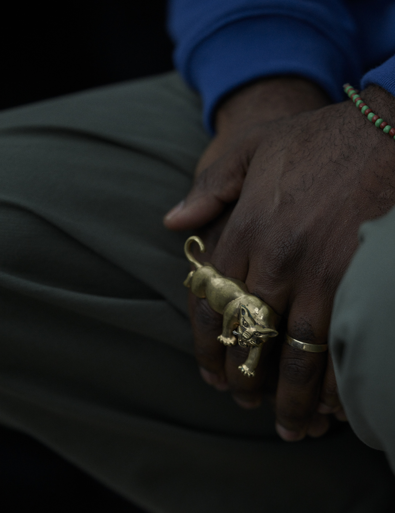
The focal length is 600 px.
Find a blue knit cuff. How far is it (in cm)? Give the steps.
Position in the image: (266, 59)
Endpoints: (189, 65), (357, 64)
Apparent size = √((357 − 189)² + (65 − 64)²) = 168 px
Physical size ≈ 9.3 cm
Depth = focal length × physical size ÷ apparent size = 600 × 9.3 ÷ 168 = 33.2 cm
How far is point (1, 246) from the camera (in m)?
0.261
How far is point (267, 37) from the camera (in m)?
0.332
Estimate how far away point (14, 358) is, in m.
0.271
